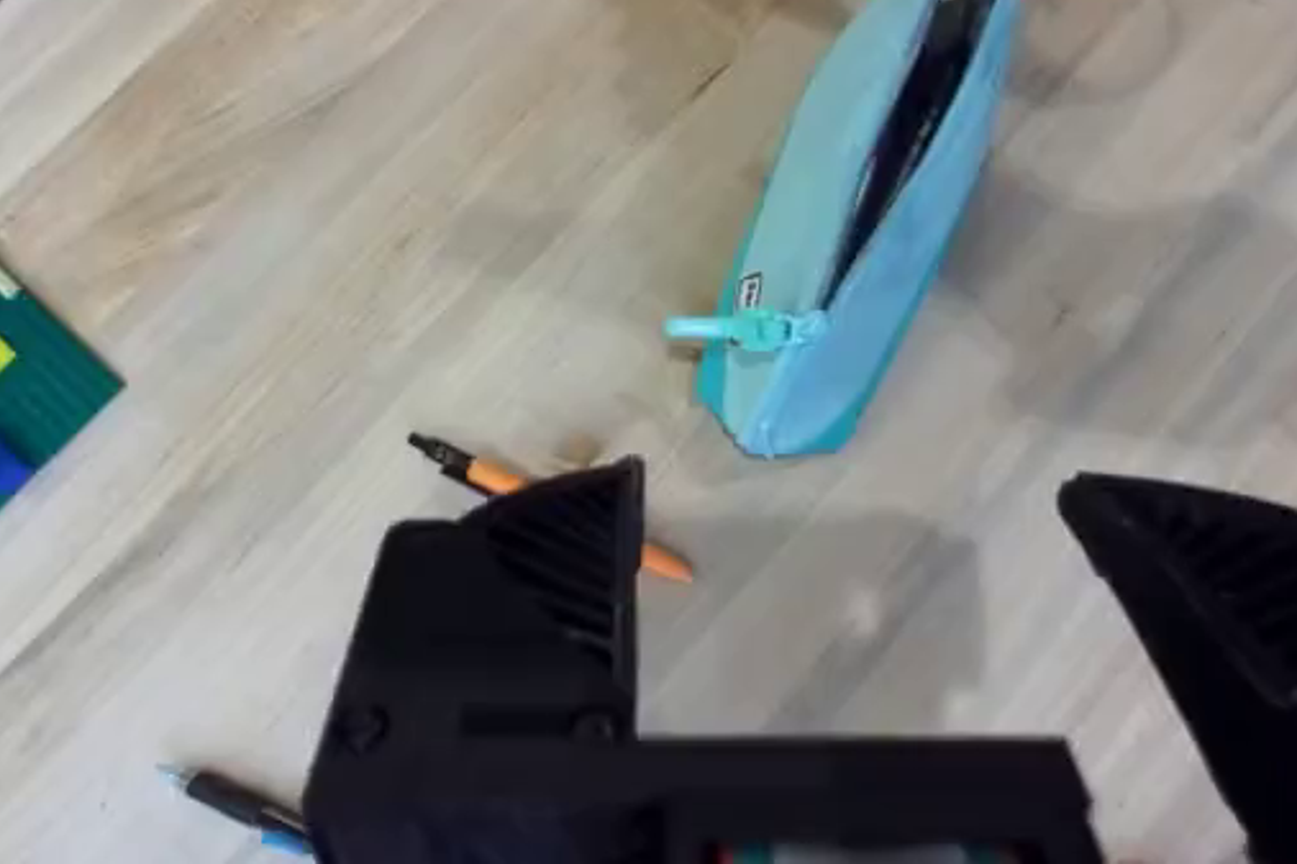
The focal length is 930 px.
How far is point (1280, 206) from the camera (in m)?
0.464
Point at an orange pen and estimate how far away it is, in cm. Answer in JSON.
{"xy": [472, 475], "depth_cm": 43.2}
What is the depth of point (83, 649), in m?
0.426
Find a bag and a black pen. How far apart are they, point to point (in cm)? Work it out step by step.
Bag: pixel (888, 137), depth: about 37.9 cm
Black pen: pixel (208, 788), depth: about 40.9 cm
Offset across the image: about 40.0 cm
Depth offset = 40.9 - 37.9 = 3.0 cm
Total distance = sqrt(offset across the image^2 + depth offset^2) = sqrt(40.0^2 + 3.0^2) = 40.1 cm
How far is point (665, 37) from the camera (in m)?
0.482
